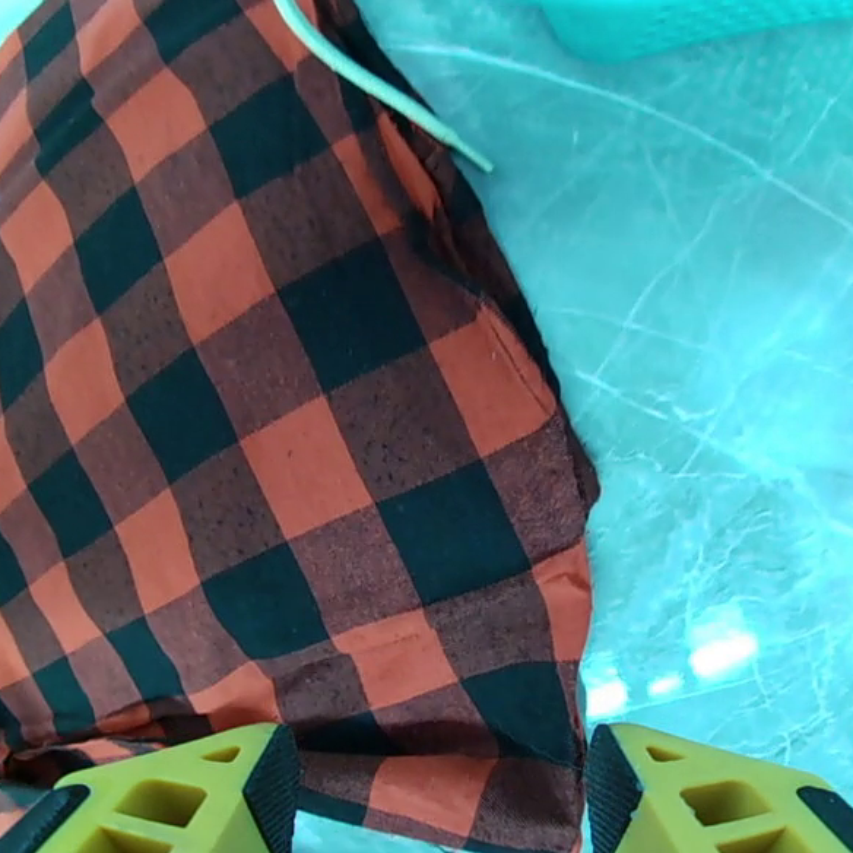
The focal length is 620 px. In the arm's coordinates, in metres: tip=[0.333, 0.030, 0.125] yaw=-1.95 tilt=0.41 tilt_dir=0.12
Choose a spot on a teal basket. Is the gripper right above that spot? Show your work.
Teal basket: at (595, 29)
Spot straight below the gripper: (517, 561)
Error right in the picture: about 0.028 m
Error up in the picture: about 0.161 m
Picture right, in the arm's axes = (cos(yaw), sin(yaw)) = (cos(-1.95), sin(-1.95)) = (-0.370, -0.929)
Picture up, in the arm's axes = (-sin(yaw), cos(yaw)) = (0.929, -0.370)
Move = error right * picture right + error up * picture up = 0.028 * (-0.370, -0.929) + 0.161 * (0.929, -0.370) = (0.139, -0.086) m
New position = tip + move = (0.333, 0.030) + (0.139, -0.086) = (0.472, -0.056) m
Distance to move = sqrt(0.139^2 + (-0.086)^2) = 0.163 m
Lined up (within 0.02 m)? 0.163 >= 0.02, so no
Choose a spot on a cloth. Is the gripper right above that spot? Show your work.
Cloth: at (212, 452)
Spot straight below the gripper: (517, 561)
Error right in the picture: about -0.111 m
Error up in the picture: about 0.033 m
Picture right, in the arm's axes = (cos(yaw), sin(yaw)) = (cos(-1.95), sin(-1.95)) = (-0.370, -0.929)
Picture up, in the arm's axes = (-sin(yaw), cos(yaw)) = (0.929, -0.370)
Move = error right * picture right + error up * picture up = -0.111 * (-0.370, -0.929) + 0.033 * (0.929, -0.370) = (0.072, 0.091) m
New position = tip + move = (0.333, 0.030) + (0.072, 0.091) = (0.405, 0.121) m
Distance to move = sqrt(0.072^2 + 0.091^2) = 0.116 m
Lined up (within 0.02 m)? 0.116 >= 0.02, so no
